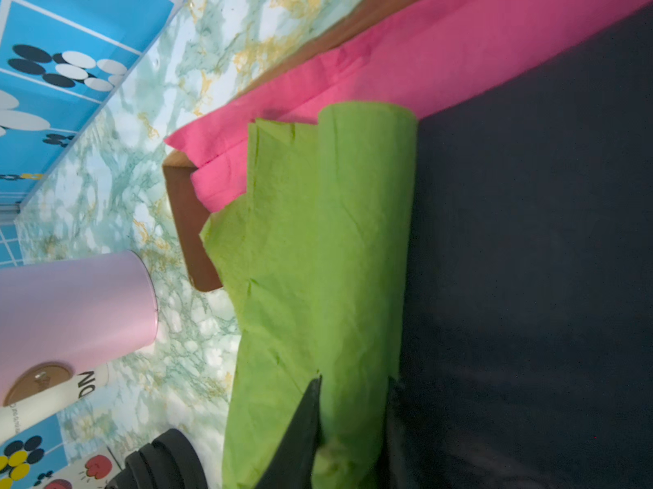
Q: How much farther from the camera is the surface at (44, 78) than the surface at (491, 128)?
A: 244 millimeters
Q: Determine the distance from the surface at (380, 422) to the surface at (44, 78).
A: 452 millimeters
Q: What is the distance between the camera and the surface at (505, 62)?
A: 67 millimeters
Q: Which is nearest the camera out of the surface at (292, 365) and the surface at (380, 422)?
A: the surface at (380, 422)
Q: Distance from the surface at (505, 62) to the surface at (563, 93)?
A: 16 millimeters
Q: Can you tell how far the surface at (563, 93) is from the camera?
A: 63 millimeters
Q: depth from camera for the surface at (178, 150)
A: 125 millimeters
